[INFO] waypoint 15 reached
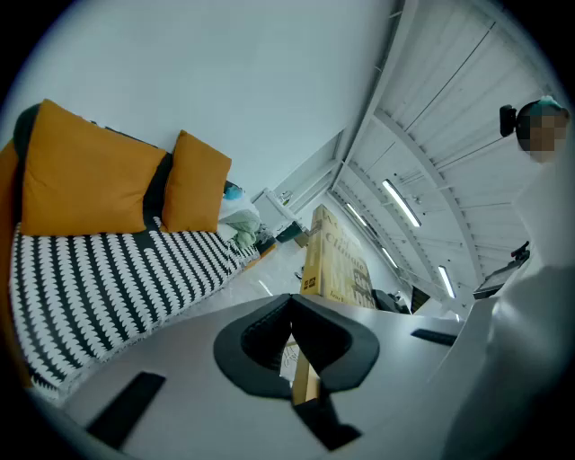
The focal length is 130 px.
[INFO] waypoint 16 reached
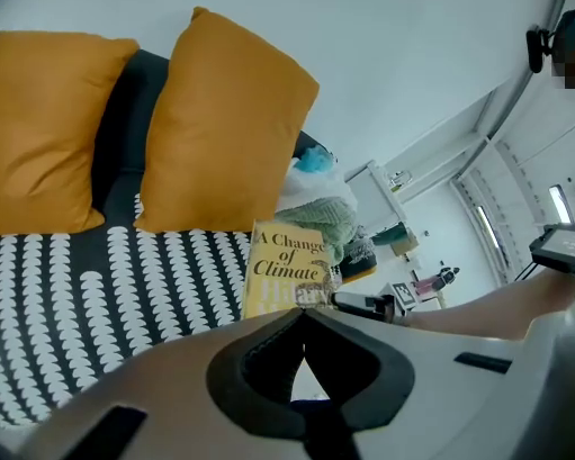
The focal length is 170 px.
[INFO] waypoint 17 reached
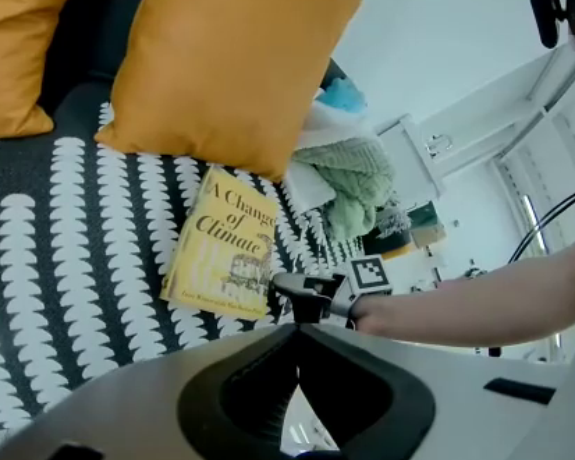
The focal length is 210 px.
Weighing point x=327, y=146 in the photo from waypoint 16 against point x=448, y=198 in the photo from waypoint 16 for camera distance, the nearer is point x=327, y=146 in the photo from waypoint 16.
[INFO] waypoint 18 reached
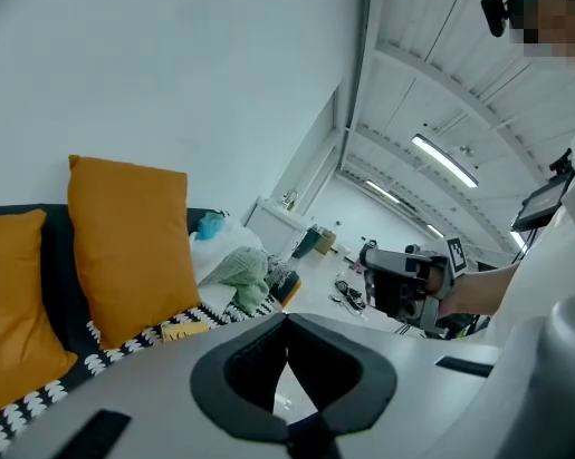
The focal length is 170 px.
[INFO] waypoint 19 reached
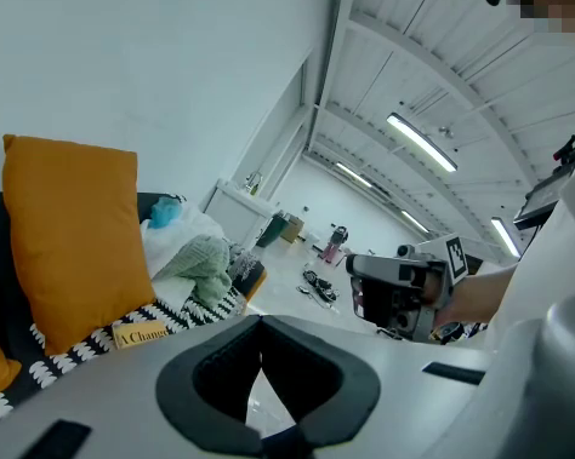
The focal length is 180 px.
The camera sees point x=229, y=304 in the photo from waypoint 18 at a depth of 615 millimetres.
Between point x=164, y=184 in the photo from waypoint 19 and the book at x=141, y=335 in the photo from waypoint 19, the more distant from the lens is point x=164, y=184 in the photo from waypoint 19.
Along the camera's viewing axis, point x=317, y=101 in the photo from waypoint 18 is 1237 millimetres out.
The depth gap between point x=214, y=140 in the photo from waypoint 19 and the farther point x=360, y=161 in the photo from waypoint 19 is 3192 millimetres.
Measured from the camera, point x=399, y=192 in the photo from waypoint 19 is 4188 millimetres away.
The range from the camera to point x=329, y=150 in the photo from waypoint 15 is 2402 millimetres.
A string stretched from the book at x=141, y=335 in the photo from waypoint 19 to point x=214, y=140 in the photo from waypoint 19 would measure 925 millimetres.
